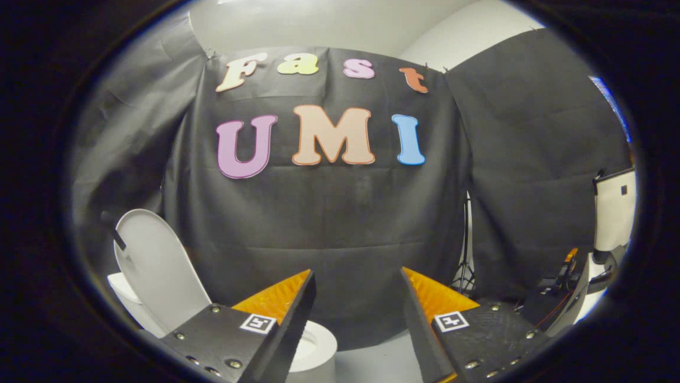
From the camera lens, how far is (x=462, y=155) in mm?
890

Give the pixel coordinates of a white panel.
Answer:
(614, 214)

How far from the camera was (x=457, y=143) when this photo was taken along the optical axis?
0.90m

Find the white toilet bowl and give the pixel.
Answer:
(316, 355)

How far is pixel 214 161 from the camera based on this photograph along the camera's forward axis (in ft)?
2.44

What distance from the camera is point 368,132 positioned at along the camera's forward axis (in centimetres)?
84.1

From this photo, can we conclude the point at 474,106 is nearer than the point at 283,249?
No

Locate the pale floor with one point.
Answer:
(378, 367)

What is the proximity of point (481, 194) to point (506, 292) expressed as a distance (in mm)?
644

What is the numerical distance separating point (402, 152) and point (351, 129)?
0.864 feet

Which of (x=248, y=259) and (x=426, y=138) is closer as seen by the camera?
(x=248, y=259)

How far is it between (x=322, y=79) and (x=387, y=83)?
0.37m

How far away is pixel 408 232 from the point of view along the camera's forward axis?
30.11 inches

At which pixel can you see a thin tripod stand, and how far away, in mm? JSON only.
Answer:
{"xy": [465, 256], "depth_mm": 794}

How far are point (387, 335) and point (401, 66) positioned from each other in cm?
182.7

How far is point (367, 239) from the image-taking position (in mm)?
749

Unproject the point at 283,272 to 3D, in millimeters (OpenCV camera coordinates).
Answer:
(-232, 360, 683)

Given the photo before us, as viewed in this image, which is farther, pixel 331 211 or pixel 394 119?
pixel 394 119

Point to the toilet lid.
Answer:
(156, 267)

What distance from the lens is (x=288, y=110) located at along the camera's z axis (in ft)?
2.62

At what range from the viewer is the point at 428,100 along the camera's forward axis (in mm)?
959

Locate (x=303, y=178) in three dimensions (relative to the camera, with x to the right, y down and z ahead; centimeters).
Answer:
(-14.4, -5.8, 76.2)
